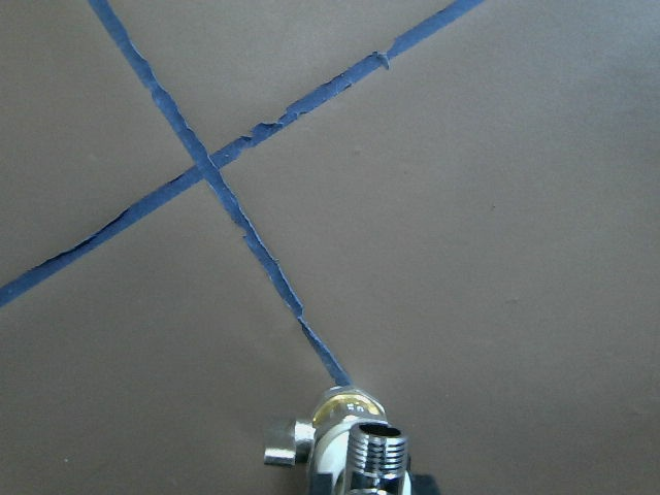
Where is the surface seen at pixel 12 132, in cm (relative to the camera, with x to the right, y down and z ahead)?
(-19.5, -7.0, 29.1)

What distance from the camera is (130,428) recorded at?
0.27 meters

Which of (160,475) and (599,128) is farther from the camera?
(599,128)

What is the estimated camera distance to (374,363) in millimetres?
275

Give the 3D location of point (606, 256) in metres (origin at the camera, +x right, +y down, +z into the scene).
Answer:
(0.163, 0.006, 0.282)

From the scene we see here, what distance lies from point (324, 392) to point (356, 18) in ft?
0.75

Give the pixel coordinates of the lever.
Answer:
(285, 444)

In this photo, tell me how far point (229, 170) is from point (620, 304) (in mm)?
244

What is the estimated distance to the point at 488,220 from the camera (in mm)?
284

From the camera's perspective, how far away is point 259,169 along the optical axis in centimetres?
28.8

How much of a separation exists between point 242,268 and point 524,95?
201mm

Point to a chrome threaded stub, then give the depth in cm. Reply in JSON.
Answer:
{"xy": [378, 447], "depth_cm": 14.3}

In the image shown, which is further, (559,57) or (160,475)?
(559,57)

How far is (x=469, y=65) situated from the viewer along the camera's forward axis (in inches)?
11.59

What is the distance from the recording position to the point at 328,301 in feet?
0.92

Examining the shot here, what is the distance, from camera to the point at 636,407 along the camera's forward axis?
272 millimetres

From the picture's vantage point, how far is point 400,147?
0.948ft

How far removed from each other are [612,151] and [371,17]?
0.17 metres

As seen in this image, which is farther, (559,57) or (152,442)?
(559,57)
